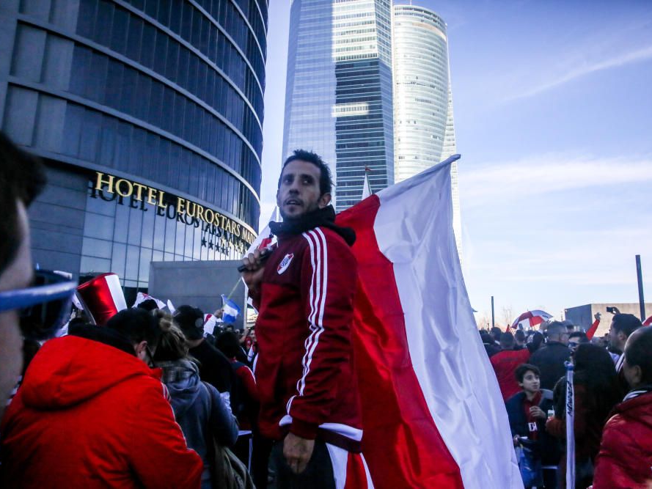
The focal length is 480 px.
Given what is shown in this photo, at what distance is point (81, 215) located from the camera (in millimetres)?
23100

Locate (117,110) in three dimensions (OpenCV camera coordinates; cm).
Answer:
(-1095, -706, 2500)

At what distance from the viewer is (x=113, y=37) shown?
25.1 m

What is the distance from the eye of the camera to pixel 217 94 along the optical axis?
104 feet

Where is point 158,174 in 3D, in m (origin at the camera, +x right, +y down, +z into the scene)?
(-9.48, -3.95, 26.98)

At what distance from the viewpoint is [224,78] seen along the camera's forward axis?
32619 millimetres

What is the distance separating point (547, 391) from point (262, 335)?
4.08 meters

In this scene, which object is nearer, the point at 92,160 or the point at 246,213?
the point at 92,160

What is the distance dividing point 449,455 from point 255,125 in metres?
37.8

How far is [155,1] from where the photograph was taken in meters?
27.5

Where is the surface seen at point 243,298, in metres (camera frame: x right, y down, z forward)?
(-3.11, 2.03, 17.86)

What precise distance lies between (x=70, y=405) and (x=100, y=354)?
0.69ft

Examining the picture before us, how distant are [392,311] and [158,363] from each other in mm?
1570

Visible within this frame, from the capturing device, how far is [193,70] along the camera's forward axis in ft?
98.3

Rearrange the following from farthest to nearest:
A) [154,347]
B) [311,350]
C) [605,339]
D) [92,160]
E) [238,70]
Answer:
[238,70] → [92,160] → [605,339] → [154,347] → [311,350]

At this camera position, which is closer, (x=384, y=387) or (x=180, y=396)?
(x=384, y=387)

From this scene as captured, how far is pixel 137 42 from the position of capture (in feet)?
86.5

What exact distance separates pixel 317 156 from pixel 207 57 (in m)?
31.6

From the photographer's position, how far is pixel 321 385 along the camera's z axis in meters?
1.88

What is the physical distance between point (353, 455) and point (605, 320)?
27.8 meters

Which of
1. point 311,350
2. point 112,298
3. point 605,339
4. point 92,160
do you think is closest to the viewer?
point 311,350

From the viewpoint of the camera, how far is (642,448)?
2068mm

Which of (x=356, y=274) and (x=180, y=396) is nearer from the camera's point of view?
(x=356, y=274)
